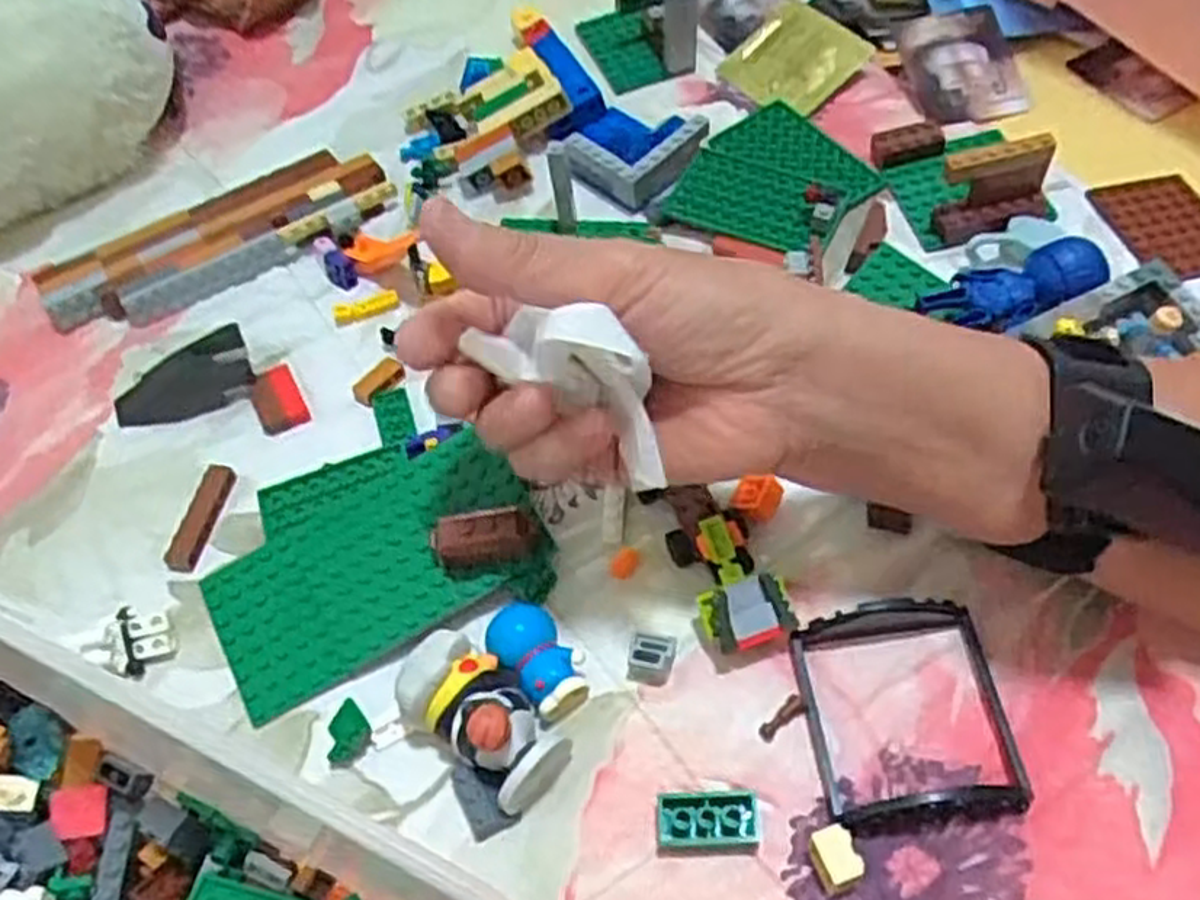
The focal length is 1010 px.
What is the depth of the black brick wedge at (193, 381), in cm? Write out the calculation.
Endpoints: (116, 418), (247, 354)
Physical span ≈ 6.6 cm
Span in pixels = √((247 - 116)² + (418 - 354)²) = 146 px
Depth = focal length · physical span / span in pixels = 1010 · 6.6 / 146 = 45.7 cm
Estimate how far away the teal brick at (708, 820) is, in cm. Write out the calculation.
Endpoints: (656, 822), (759, 819)
Physical span ≈ 3.4 cm
Span in pixels = √((759 - 656)² + (822 - 819)²) = 103 px
Depth = focal length · physical span / span in pixels = 1010 · 3.4 / 103 = 33.3 cm
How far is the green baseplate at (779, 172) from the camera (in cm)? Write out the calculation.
Endpoints: (704, 144), (826, 236)
Physical span ≈ 7.5 cm
Span in pixels = √((826 - 704)² + (236 - 144)²) = 153 px
Depth = focal length · physical span / span in pixels = 1010 · 7.5 / 153 = 49.5 cm
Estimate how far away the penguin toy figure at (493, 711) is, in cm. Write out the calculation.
Endpoints: (409, 653), (552, 784)
Physical span ≈ 6.5 cm
Span in pixels = √((552 - 409)² + (784 - 653)²) = 194 px
Depth = focal length · physical span / span in pixels = 1010 · 6.5 / 194 = 33.8 cm
